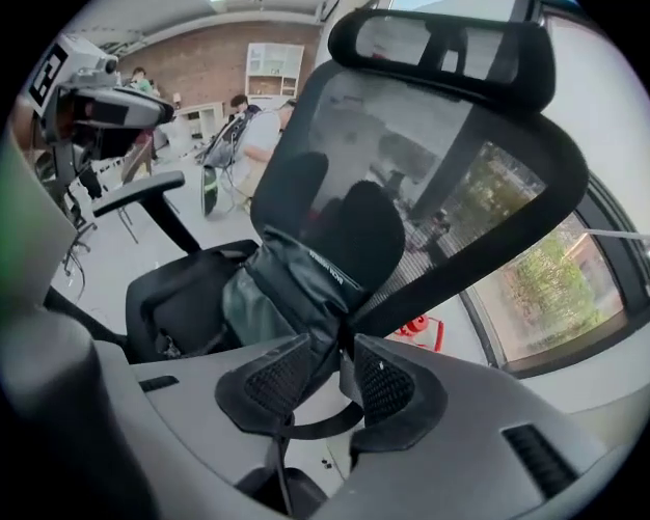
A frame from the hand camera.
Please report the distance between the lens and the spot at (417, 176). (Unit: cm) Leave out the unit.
15.9
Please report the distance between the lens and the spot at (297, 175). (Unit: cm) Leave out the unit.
26.7
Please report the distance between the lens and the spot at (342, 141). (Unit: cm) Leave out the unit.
21.4
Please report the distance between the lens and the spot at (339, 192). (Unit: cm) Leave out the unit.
22.6
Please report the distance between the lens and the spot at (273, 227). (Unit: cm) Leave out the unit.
31.1
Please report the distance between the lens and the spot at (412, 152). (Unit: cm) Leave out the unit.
15.7
